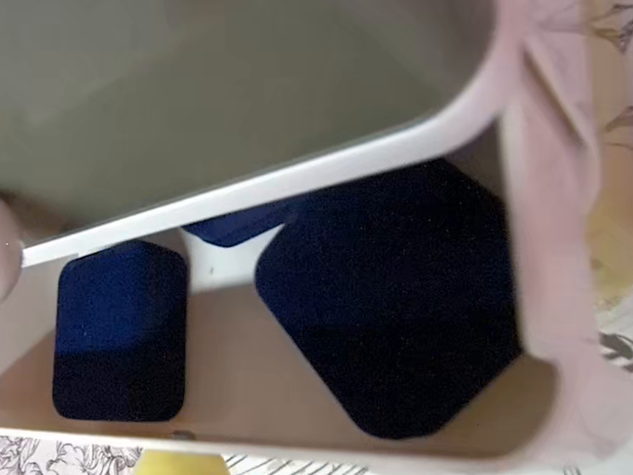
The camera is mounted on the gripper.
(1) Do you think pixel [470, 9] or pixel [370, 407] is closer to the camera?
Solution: Pixel [470, 9].
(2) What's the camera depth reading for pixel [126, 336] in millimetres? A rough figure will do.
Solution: 186 millimetres.
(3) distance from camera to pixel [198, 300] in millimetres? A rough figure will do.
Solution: 204 millimetres.
